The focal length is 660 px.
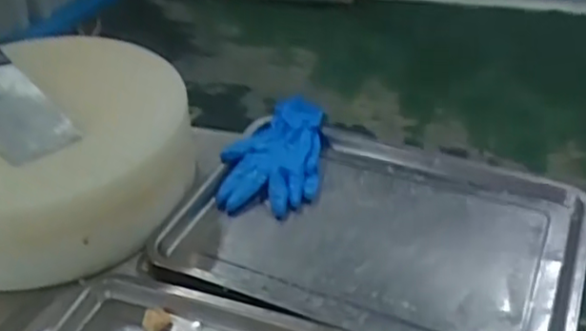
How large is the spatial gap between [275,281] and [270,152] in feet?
0.800

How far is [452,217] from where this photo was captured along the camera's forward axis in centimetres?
89.4

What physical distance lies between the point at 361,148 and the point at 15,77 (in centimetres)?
50.5

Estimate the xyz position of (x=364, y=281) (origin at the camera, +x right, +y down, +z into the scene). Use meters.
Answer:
(0.084, 0.137, 0.781)

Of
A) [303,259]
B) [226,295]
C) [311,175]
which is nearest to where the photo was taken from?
[226,295]

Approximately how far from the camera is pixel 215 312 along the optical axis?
28.76 inches

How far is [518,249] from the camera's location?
811 millimetres

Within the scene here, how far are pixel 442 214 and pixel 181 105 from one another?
39.7cm

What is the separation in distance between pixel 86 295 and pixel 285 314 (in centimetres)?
23.0

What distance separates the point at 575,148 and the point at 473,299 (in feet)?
6.938

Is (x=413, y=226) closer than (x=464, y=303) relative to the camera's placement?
No

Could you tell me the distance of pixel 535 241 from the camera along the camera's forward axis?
83.4 centimetres

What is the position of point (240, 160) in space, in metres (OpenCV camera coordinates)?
(-0.076, -0.007, 0.956)

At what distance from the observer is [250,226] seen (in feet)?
2.825

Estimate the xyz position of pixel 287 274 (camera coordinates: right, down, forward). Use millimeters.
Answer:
(-7, 131, 800)

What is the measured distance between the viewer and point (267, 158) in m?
0.964

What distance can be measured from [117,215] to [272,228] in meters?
0.195

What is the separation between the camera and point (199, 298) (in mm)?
740

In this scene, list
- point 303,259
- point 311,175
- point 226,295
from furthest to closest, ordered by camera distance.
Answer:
point 311,175 → point 303,259 → point 226,295

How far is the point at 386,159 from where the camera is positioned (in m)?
0.984

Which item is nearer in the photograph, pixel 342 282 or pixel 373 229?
pixel 342 282

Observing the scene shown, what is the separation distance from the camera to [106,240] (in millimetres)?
773
